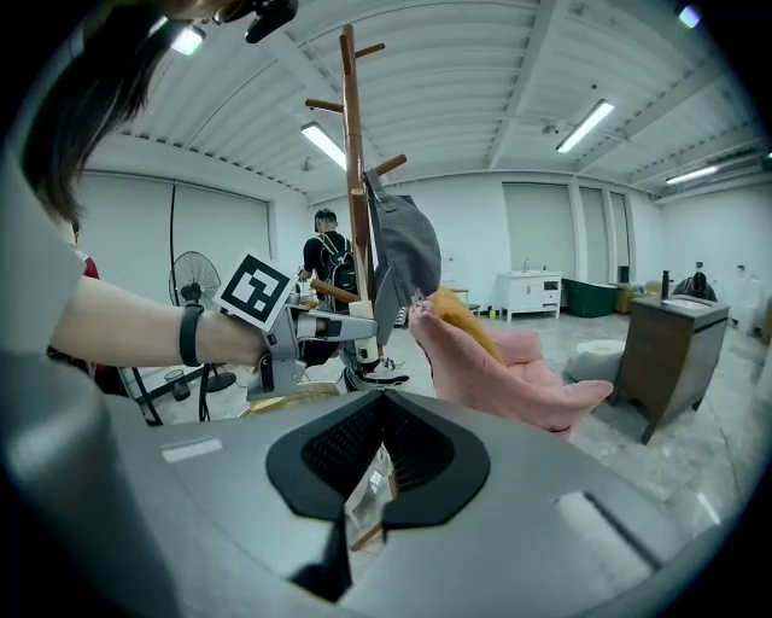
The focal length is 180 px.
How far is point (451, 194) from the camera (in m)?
2.919
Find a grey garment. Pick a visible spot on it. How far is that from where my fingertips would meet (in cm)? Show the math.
Where the fingertips would meet: at (375, 386), depth ~ 10.7 cm
Grey garment: at (408, 270), depth ~ 26.6 cm
Ahead = object depth - fingertip depth = 26.6 - 10.7 = 15.9 cm
Right of the fingertips ~ 3.9 cm
Down from the fingertips ~ -9.7 cm
Total distance = sqrt(ahead**2 + right**2 + down**2) = sqrt(15.9**2 + 3.9**2 + (-9.7)**2) = 19.0 cm
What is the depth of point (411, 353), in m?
2.087
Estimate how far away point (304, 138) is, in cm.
179.8
